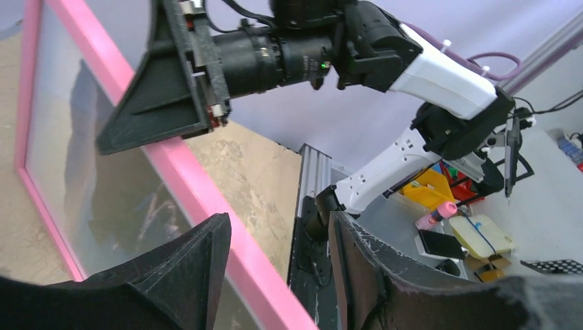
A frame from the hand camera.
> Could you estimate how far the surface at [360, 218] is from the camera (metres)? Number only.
0.812
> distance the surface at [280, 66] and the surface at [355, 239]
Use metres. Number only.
0.198
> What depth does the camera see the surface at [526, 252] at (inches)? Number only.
94.0
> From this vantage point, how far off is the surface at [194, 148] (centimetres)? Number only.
67.7
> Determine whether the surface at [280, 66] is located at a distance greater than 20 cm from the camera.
Yes.
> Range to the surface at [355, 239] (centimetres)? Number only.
10.4
